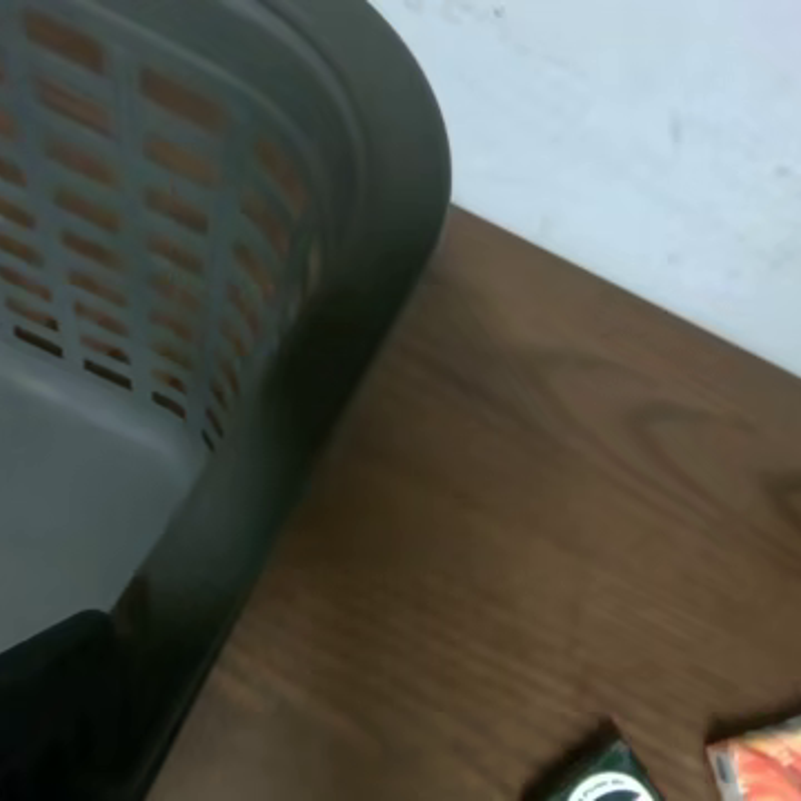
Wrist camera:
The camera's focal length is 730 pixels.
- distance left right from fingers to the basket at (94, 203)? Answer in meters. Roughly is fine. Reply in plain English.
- About 0.12 metres left, I think.
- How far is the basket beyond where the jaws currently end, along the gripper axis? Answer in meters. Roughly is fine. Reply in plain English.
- Close to 0.18 metres.
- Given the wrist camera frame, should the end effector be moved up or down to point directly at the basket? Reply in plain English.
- Looks like up.
